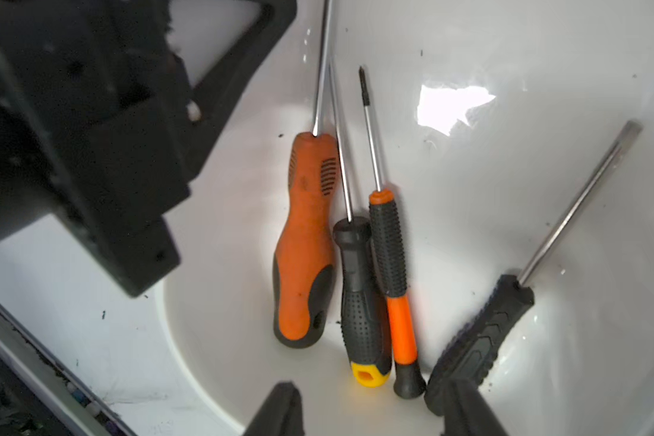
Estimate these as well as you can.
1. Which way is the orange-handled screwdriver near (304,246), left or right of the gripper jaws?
left
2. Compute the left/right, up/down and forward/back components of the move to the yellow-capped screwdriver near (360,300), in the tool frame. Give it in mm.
5 left; 44 down; 80 forward
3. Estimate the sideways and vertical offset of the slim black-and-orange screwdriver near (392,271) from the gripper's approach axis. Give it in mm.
9 right; 31 down
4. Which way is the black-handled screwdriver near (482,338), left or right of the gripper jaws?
right
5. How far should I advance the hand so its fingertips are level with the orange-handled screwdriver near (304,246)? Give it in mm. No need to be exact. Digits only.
90
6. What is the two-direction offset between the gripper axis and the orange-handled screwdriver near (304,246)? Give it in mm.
31 left; 22 down
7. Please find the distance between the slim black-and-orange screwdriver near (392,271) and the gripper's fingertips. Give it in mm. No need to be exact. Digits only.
91
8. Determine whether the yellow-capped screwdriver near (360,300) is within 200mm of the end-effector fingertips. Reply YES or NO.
YES.
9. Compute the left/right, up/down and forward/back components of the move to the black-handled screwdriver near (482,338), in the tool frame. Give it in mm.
48 right; 50 down; 65 forward
